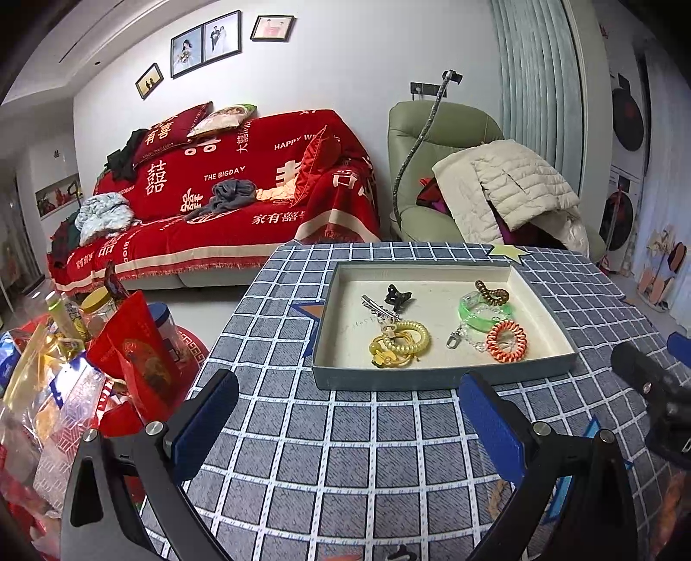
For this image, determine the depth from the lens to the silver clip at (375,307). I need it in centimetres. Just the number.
34.0
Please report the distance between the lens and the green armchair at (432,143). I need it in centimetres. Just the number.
117.4
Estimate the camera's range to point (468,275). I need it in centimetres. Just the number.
39.5
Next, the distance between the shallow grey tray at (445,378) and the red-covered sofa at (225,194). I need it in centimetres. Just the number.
139.7
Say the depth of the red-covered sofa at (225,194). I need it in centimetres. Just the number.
123.7
